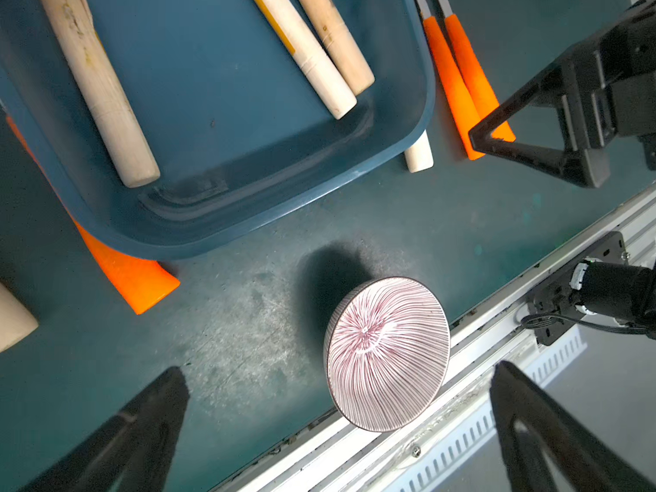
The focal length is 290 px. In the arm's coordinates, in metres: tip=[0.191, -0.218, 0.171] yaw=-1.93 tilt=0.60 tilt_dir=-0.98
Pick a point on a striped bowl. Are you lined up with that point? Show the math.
Striped bowl: at (388, 337)
Where the gripper would land, going straight down: (257, 290)
Gap right in the image ≈ 0.119 m
Gap up in the image ≈ -0.046 m
Image right, in the arm's axes = (cos(yaw), sin(yaw)) = (cos(-1.93), sin(-1.93)) = (-0.352, -0.936)
Image up, in the arm's axes = (-sin(yaw), cos(yaw)) = (0.936, -0.352)
Move = gap right × image right + gap up × image up = 0.119 × (-0.352, -0.936) + (-0.046) × (0.936, -0.352) = (-0.085, -0.095) m
Goal = tip + move = (0.191, -0.218) + (-0.085, -0.095) = (0.106, -0.313) m
Length of the move = √((-0.085)² + (-0.095)²) = 0.127 m
Lined up (within 0.02 m)? 0.127 ≥ 0.02, so no
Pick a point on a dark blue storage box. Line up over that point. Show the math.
Dark blue storage box: at (252, 149)
Where the gripper would land, going straight down: (257, 290)
Gap right in the image ≈ -0.004 m
Gap up in the image ≈ 0.111 m
Image right, in the arm's axes = (cos(yaw), sin(yaw)) = (cos(-1.93), sin(-1.93)) = (-0.352, -0.936)
Image up, in the arm's axes = (-sin(yaw), cos(yaw)) = (0.936, -0.352)
Move = gap right × image right + gap up × image up = -0.004 × (-0.352, -0.936) + 0.111 × (0.936, -0.352) = (0.105, -0.035) m
Goal = tip + move = (0.191, -0.218) + (0.105, -0.035) = (0.296, -0.253) m
Length of the move = √(0.105² + (-0.035)²) = 0.111 m
Lined up to begin with (within 0.02 m)? 0.111 ≥ 0.02, so no
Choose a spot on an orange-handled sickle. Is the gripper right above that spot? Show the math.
Orange-handled sickle: at (139, 279)
Where the gripper would land, going straight down: (257, 290)
Gap right in the image ≈ -0.081 m
Gap up in the image ≈ 0.018 m
Image right, in the arm's axes = (cos(yaw), sin(yaw)) = (cos(-1.93), sin(-1.93)) = (-0.352, -0.936)
Image up, in the arm's axes = (-sin(yaw), cos(yaw)) = (0.936, -0.352)
Move = gap right × image right + gap up × image up = -0.081 × (-0.352, -0.936) + 0.018 × (0.936, -0.352) = (0.045, 0.069) m
Goal = tip + move = (0.191, -0.218) + (0.045, 0.069) = (0.236, -0.149) m
Length of the move = √(0.045² + 0.069²) = 0.082 m
Lined up (within 0.02 m)? 0.082 ≥ 0.02, so no
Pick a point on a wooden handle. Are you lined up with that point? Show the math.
Wooden handle: at (64, 0)
Where the gripper would land, going straight down: (257, 290)
Gap right in the image ≈ -0.121 m
Gap up in the image ≈ 0.183 m
Image right, in the arm's axes = (cos(yaw), sin(yaw)) = (cos(-1.93), sin(-1.93)) = (-0.352, -0.936)
Image up, in the arm's axes = (-sin(yaw), cos(yaw)) = (0.936, -0.352)
Move = gap right × image right + gap up × image up = -0.121 × (-0.352, -0.936) + 0.183 × (0.936, -0.352) = (0.214, 0.049) m
Goal = tip + move = (0.191, -0.218) + (0.214, 0.049) = (0.405, -0.169) m
Length of the move = √(0.214² + 0.049²) = 0.220 m
Lined up (within 0.02 m)? 0.220 ≥ 0.02, so no
